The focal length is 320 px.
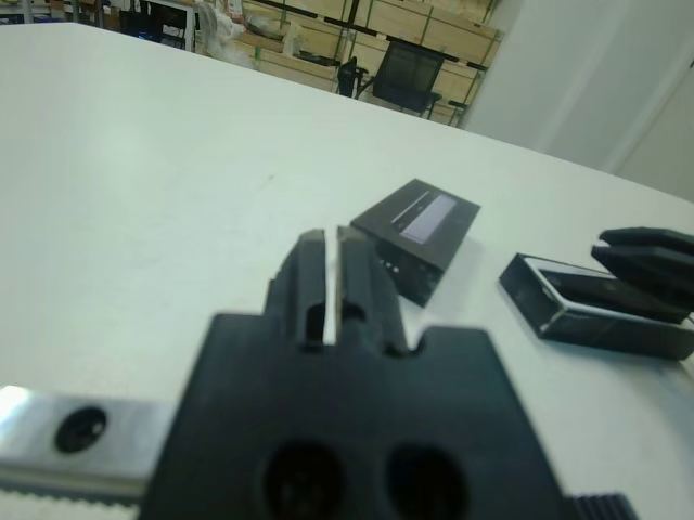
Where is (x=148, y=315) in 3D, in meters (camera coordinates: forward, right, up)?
(0.126, -0.072, -0.021)

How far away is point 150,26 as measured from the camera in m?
2.527

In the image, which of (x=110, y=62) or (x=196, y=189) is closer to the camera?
(x=196, y=189)

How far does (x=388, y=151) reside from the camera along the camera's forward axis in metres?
0.383

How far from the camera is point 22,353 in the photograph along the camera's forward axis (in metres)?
0.103

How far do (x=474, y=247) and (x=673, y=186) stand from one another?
7.808 feet

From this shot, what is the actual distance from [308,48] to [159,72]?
7.517ft

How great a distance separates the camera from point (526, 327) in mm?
175

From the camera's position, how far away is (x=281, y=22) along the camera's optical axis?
225.4 centimetres

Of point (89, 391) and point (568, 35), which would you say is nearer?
point (89, 391)

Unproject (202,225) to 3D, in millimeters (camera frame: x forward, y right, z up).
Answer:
(179, -72, 20)

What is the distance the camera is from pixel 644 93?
184.7 centimetres

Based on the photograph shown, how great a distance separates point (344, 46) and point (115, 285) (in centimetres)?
262.4

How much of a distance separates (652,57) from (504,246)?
2572mm

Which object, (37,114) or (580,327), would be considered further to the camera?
(37,114)

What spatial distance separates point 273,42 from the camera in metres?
2.282

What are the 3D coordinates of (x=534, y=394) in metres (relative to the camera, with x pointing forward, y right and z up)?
(0.139, 0.089, -0.058)

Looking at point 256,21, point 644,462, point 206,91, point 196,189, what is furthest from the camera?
point 256,21

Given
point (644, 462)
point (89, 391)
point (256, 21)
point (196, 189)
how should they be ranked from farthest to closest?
1. point (256, 21)
2. point (196, 189)
3. point (644, 462)
4. point (89, 391)

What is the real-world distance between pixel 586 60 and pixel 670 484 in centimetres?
259.9

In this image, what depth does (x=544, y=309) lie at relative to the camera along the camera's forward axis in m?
0.167

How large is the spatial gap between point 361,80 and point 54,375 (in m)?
2.484

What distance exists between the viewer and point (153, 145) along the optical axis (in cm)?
24.5
